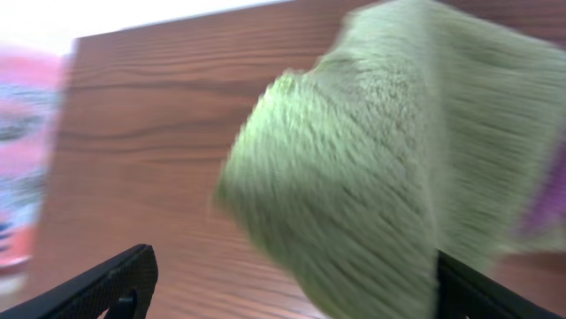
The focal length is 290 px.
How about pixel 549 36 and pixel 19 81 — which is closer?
pixel 549 36

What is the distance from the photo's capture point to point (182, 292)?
26.7 centimetres

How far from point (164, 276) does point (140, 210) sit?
75mm

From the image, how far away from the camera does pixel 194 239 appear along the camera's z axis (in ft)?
0.89

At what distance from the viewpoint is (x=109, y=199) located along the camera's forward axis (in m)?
0.33

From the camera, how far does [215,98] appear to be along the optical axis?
289 mm

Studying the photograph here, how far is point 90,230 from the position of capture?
1.076 ft

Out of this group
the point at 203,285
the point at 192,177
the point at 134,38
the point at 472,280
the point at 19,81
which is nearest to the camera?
the point at 472,280

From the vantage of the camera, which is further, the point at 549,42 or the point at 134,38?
the point at 134,38

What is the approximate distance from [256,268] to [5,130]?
565 mm

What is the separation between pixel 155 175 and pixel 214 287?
13.1cm

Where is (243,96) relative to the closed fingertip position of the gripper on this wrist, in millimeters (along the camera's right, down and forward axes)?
(-39, -95, 181)

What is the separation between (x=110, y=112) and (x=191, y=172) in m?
0.15

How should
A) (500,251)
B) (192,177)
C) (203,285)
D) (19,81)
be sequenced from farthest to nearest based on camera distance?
(19,81) > (192,177) > (203,285) > (500,251)

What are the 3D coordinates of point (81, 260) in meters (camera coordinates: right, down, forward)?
(-0.234, 0.115, 0.326)

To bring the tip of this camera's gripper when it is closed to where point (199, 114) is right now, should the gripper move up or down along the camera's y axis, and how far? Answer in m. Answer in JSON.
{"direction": "up", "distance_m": 0.080}

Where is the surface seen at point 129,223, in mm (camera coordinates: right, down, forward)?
(-168, 68, 307)

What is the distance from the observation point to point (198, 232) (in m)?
0.27

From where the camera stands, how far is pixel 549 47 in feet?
0.61

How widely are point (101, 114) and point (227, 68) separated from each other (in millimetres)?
187

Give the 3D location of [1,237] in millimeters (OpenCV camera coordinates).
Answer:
(-429, 116, 430)

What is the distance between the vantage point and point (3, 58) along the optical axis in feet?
1.59

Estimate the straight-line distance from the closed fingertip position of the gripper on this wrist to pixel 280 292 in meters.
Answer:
0.15

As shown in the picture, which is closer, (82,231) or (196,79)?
(196,79)

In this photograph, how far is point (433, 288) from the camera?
0.09 metres

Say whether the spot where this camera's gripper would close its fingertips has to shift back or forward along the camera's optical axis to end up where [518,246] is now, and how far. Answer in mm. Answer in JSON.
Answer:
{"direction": "forward", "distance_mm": 81}
